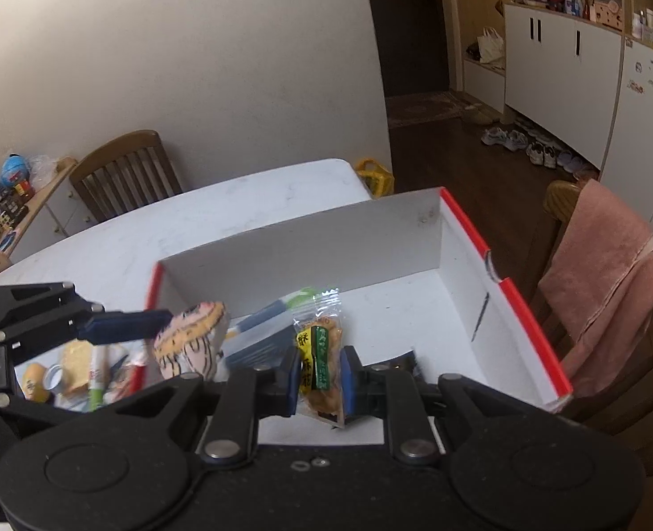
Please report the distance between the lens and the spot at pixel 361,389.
9.9 cm
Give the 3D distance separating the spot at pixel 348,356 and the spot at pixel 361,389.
2.2 cm
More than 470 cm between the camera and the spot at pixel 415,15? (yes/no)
no
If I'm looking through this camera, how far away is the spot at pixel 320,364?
14.1 cm
